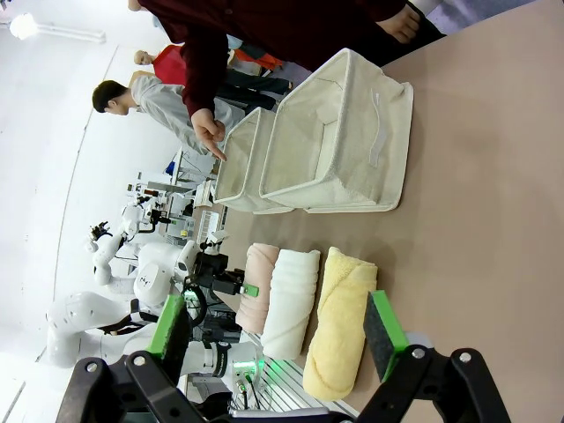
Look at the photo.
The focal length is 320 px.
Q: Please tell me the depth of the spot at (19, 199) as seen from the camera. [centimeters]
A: Looks like 399.1 centimeters.
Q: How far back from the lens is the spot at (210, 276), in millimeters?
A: It's 747 millimeters away.
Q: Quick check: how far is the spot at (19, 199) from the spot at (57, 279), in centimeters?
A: Looks like 149.5 centimeters.
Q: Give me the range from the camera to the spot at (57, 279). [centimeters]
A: 433.9 centimeters, roughly.
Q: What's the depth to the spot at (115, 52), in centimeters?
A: Approximately 438.8 centimeters.
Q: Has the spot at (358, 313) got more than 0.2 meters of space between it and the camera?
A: Yes.
